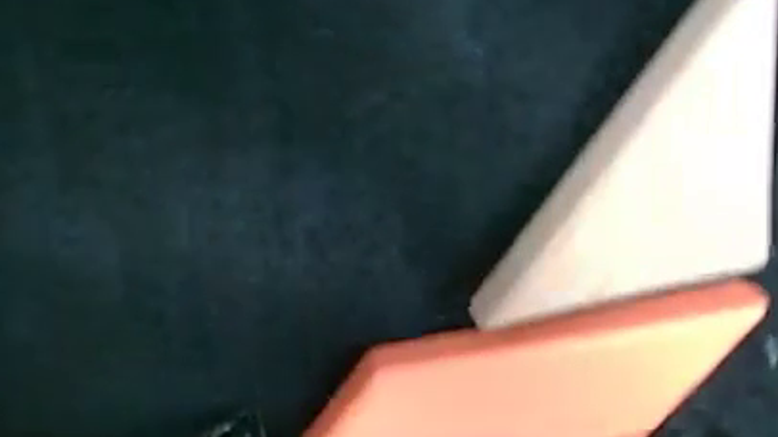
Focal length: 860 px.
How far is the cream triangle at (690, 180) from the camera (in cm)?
11.3
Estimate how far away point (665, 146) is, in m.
0.102
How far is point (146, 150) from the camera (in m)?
0.103
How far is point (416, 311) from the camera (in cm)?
11.4
